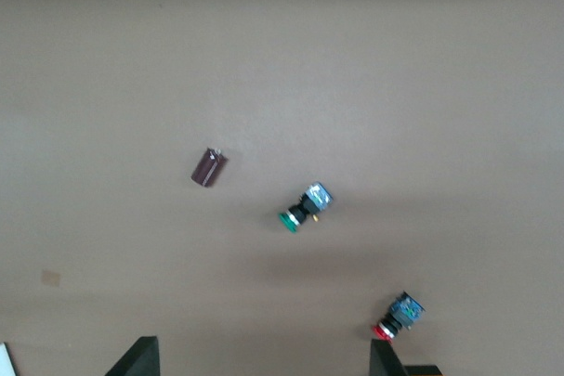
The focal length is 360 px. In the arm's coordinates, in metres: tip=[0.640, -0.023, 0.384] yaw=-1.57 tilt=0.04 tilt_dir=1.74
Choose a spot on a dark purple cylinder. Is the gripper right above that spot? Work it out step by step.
Dark purple cylinder: pixel (213, 161)
Spot straight below the gripper: (290, 227)
Offset right in the picture ≈ -0.109 m
Offset up in the picture ≈ 0.096 m
Picture right, in the arm's axes = (cos(yaw), sin(yaw)) = (cos(-1.57), sin(-1.57)) = (0.001, -1.000)
Picture up, in the arm's axes = (-sin(yaw), cos(yaw)) = (1.000, 0.001)
Move = offset right × picture right + offset up × picture up = -0.109 × (0.001, -1.000) + 0.096 × (1.000, 0.001) = (0.096, 0.109) m
New position = tip + move = (0.640, -0.023) + (0.096, 0.109) = (0.736, 0.086) m
Length of the move = √(0.096² + 0.109²) = 0.145 m
Lined up (within 0.02 m)? 0.145 ≥ 0.02, so no
